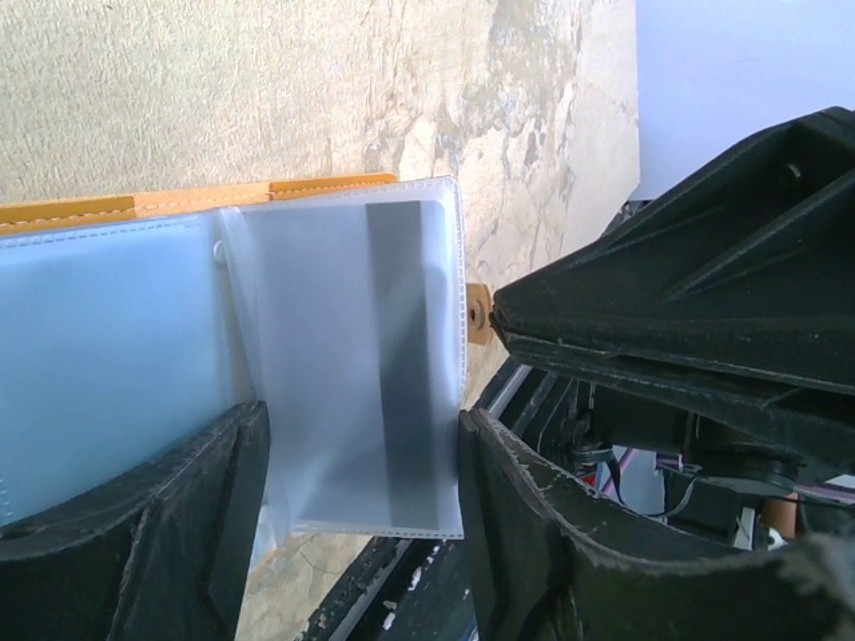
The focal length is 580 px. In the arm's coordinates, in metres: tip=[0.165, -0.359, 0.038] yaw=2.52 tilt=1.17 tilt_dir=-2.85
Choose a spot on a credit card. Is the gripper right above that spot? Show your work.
Credit card: at (405, 362)
Spot straight below the gripper: (361, 418)
Offset right in the picture ≈ -0.003 m
Offset up in the picture ≈ 0.015 m
Picture right, in the arm's axes = (cos(yaw), sin(yaw)) = (cos(2.52), sin(2.52)) = (-0.813, 0.582)
Picture up, in the arm's axes = (-sin(yaw), cos(yaw)) = (-0.582, -0.813)
Move = offset right × picture right + offset up × picture up = -0.003 × (-0.813, 0.582) + 0.015 × (-0.582, -0.813) = (-0.006, -0.014) m
New position = tip + move = (0.165, -0.359) + (-0.006, -0.014) = (0.159, -0.373) m
Distance to move = √((-0.006)² + (-0.014)²) = 0.015 m
Lined up (within 0.02 m)? 0.015 < 0.02, so yes
